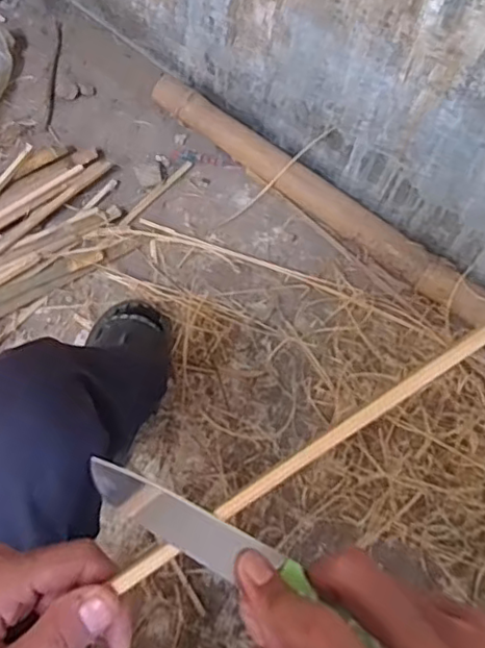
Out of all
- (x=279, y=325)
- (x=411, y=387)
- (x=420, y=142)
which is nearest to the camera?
(x=411, y=387)

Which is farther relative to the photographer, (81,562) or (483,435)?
(483,435)

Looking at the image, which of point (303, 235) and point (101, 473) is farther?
point (303, 235)

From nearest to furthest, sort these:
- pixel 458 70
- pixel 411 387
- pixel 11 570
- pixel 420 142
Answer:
pixel 411 387 → pixel 11 570 → pixel 458 70 → pixel 420 142

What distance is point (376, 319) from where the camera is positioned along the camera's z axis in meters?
1.122

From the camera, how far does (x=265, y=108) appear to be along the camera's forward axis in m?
1.200

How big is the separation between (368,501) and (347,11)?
0.709m

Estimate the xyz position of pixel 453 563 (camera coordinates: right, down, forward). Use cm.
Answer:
(28.0, 31.3, 101.3)

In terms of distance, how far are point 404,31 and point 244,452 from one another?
65.4cm

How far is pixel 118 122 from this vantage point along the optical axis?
1264 millimetres

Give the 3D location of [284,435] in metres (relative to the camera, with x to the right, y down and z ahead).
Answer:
(0.058, 0.161, 1.045)

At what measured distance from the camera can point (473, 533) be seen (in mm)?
1023

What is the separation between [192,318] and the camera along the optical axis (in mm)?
1103

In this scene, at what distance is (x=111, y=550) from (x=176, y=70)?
92.1 centimetres

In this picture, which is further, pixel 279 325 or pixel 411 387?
pixel 279 325

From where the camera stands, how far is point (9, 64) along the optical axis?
1.250m

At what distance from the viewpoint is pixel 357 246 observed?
118.0 cm

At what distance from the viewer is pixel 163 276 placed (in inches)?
44.78

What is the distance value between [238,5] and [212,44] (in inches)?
5.43

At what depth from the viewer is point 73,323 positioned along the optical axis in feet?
3.619

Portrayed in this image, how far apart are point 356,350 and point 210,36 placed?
0.626 metres

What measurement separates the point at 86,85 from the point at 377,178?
649 millimetres

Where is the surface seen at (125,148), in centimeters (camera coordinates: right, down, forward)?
(-23.6, -35.5, 124.6)
